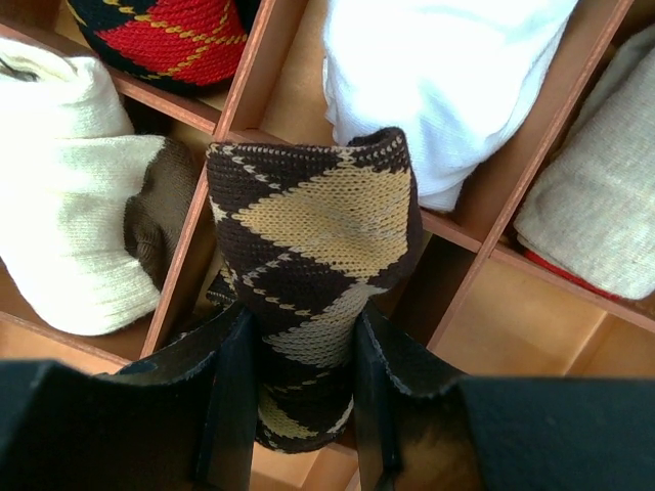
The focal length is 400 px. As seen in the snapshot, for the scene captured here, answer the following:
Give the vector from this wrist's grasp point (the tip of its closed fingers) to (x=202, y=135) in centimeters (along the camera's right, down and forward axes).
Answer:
(-4.3, -6.2, 0.7)

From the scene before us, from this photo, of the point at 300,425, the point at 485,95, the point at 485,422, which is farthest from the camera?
the point at 300,425

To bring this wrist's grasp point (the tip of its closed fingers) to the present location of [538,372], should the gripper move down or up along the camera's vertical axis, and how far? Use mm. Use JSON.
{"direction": "down", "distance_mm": 38}

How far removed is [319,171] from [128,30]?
8.5 centimetres

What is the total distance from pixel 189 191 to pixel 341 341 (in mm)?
82

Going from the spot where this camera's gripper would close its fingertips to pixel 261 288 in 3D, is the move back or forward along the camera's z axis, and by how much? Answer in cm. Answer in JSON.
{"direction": "back", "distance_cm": 5.1}

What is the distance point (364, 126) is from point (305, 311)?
0.167 feet

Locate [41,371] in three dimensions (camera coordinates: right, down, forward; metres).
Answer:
(-0.025, 0.011, 0.035)

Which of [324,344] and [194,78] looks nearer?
[324,344]

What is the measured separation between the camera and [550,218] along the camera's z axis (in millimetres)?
124

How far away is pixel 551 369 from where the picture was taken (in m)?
0.18

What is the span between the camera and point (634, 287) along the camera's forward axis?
11.8cm

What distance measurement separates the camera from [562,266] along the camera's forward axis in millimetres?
127

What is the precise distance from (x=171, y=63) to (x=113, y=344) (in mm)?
101

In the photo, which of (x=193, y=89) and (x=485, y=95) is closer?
(x=485, y=95)

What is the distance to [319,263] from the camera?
9.3cm

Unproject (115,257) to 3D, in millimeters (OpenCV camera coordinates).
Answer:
(-73, 3, 139)

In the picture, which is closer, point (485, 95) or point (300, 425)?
point (485, 95)

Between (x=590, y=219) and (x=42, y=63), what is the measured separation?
0.16 metres

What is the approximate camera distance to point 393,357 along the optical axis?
83 mm

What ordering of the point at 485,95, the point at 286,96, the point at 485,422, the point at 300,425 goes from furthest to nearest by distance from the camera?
the point at 286,96 → the point at 300,425 → the point at 485,95 → the point at 485,422

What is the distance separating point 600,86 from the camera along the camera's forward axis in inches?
4.95

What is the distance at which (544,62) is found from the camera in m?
0.11

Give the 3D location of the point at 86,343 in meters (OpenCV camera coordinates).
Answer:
(-0.087, 0.035, 0.144)

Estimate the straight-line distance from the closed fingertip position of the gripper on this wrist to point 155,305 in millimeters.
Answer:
59

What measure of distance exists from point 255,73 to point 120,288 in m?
0.09

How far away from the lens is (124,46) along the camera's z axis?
0.404 feet
